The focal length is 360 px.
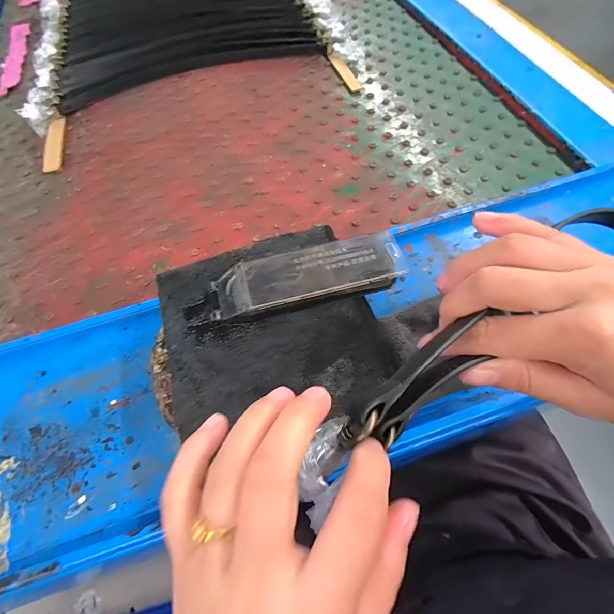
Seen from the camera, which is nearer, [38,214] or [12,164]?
[38,214]

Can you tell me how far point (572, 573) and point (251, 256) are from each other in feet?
1.034

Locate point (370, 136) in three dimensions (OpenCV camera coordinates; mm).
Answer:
(90, -242, 510)

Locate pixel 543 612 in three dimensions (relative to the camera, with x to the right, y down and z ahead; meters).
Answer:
(0.139, 0.179, 0.215)

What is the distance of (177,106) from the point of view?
0.569 metres

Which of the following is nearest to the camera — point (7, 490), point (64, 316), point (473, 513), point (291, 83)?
point (7, 490)

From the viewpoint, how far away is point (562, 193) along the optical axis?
0.410 meters

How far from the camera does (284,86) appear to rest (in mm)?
582

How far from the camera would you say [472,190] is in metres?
0.445

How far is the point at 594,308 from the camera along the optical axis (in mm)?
140

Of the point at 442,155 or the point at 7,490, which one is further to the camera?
the point at 442,155

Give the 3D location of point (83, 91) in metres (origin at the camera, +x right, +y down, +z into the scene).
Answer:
(-0.369, -0.355, 0.588)

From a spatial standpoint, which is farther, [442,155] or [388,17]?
[388,17]

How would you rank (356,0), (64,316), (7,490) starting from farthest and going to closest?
(356,0)
(64,316)
(7,490)

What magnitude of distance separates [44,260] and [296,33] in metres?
0.573

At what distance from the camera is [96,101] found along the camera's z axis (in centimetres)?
59.2

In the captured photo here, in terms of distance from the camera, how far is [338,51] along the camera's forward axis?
0.605m

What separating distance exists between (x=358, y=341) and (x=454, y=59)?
0.590 m

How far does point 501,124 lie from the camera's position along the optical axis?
0.511 metres

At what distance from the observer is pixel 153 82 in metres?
0.612

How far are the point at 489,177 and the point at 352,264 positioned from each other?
11.63 inches

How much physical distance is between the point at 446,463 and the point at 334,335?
32.3 centimetres

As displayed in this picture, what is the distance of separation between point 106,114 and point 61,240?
0.868ft
